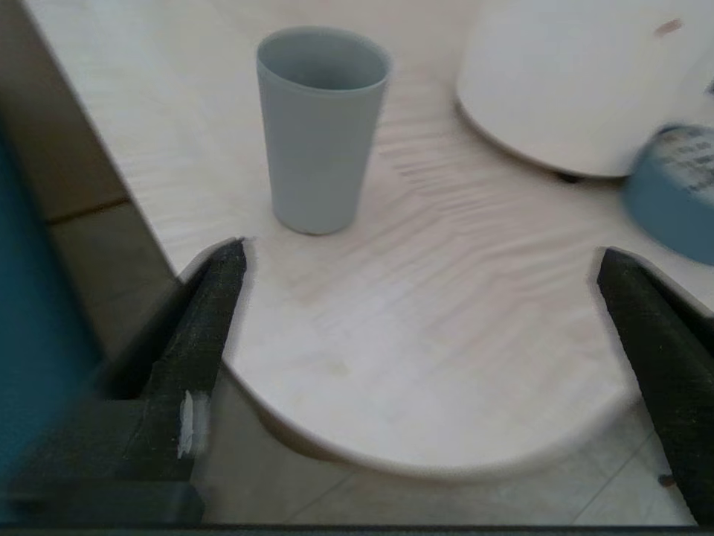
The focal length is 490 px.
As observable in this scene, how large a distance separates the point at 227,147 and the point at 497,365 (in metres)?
0.28

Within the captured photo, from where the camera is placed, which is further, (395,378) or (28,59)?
(28,59)

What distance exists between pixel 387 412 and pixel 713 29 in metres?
0.34

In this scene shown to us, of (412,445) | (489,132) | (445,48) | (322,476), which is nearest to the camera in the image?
(412,445)

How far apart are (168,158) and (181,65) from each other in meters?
0.16

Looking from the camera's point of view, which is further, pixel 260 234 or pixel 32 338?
pixel 32 338

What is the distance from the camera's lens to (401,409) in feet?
0.87

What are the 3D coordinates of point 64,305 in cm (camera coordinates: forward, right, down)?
(63.4, -37.3, 4.8)

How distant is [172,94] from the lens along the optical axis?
0.46 m

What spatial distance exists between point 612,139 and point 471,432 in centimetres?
27.4

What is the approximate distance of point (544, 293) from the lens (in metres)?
0.34

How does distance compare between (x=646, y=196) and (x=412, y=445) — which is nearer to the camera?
(x=412, y=445)

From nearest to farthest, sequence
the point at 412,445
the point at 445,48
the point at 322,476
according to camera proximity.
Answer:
the point at 412,445 < the point at 445,48 < the point at 322,476

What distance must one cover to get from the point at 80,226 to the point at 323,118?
4.241 feet

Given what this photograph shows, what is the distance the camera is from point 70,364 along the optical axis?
57.2 cm

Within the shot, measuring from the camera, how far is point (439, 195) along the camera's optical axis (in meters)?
0.40

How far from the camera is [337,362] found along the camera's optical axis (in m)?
0.28

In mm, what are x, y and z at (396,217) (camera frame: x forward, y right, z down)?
(373, 31, -39)

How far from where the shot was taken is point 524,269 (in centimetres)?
34.9

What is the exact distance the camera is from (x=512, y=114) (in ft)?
1.35

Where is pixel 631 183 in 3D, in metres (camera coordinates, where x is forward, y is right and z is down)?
(0.403, 0.235, -0.072)

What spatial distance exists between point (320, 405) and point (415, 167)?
0.771 feet

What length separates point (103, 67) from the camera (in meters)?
0.48
